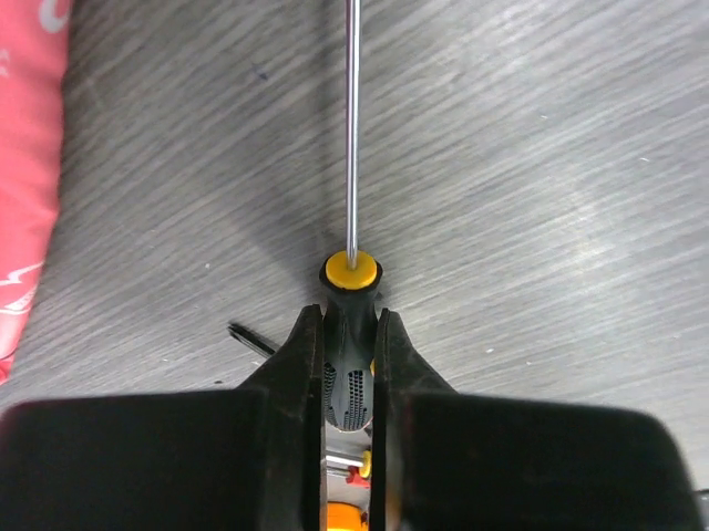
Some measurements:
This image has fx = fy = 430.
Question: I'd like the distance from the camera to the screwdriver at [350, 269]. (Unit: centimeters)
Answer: about 12.5 centimeters

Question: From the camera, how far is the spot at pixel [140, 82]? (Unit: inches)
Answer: about 3.7 inches

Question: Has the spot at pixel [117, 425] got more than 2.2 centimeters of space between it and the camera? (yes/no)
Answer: yes

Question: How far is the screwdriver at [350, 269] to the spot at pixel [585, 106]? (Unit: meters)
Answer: about 0.071 meters

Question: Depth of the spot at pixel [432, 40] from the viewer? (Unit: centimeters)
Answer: about 8.9 centimeters

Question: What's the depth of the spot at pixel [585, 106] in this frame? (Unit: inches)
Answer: about 3.9 inches

